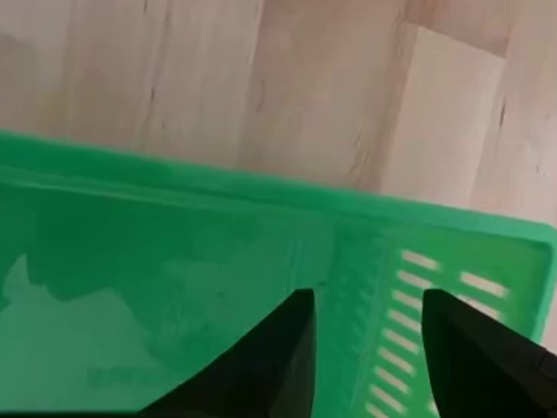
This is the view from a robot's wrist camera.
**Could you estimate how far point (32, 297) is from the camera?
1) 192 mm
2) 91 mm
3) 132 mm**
3

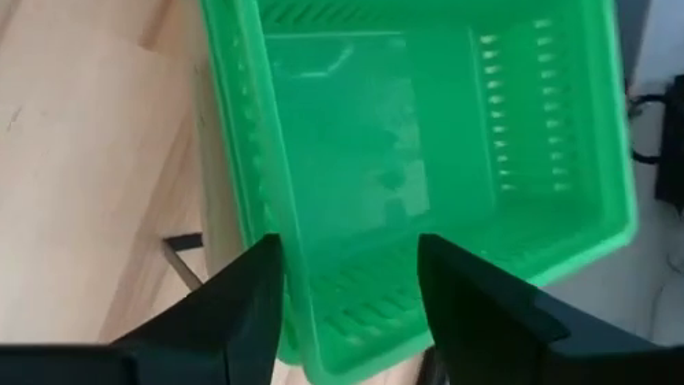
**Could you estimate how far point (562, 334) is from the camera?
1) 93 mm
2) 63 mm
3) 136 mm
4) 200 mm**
2

